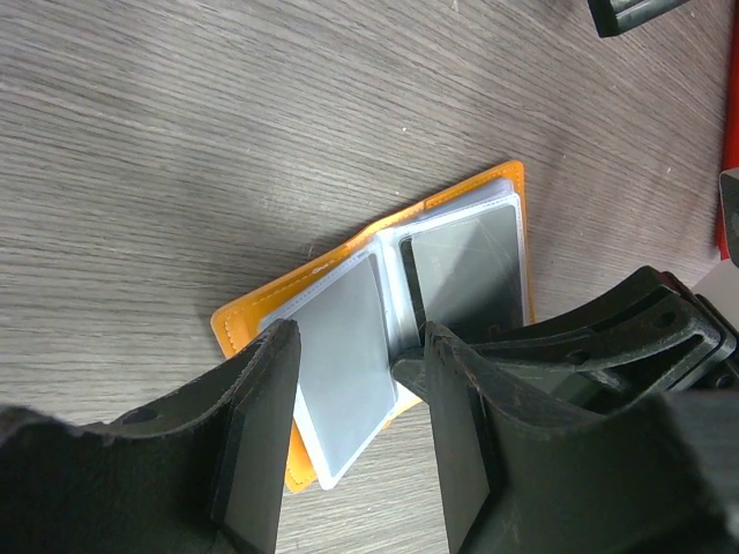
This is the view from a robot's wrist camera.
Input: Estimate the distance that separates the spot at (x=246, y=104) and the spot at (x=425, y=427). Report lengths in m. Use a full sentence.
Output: In the real scene, the spot at (x=246, y=104) and the spot at (x=425, y=427) are separated by 0.187 m, point to point.
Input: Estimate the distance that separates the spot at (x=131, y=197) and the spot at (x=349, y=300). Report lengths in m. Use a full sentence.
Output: In the real scene, the spot at (x=131, y=197) and the spot at (x=349, y=300) are separated by 0.084 m, point to point.
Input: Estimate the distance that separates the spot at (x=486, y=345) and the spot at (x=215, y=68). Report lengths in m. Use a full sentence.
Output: In the real scene, the spot at (x=486, y=345) and the spot at (x=215, y=68) are separated by 0.151 m, point to point.
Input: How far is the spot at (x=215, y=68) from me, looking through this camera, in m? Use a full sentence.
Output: In camera coordinates, the spot at (x=215, y=68) has a depth of 0.141 m.
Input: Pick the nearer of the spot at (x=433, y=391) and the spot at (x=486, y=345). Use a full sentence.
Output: Looking at the spot at (x=433, y=391) and the spot at (x=486, y=345), the camera sits closer to the spot at (x=433, y=391).
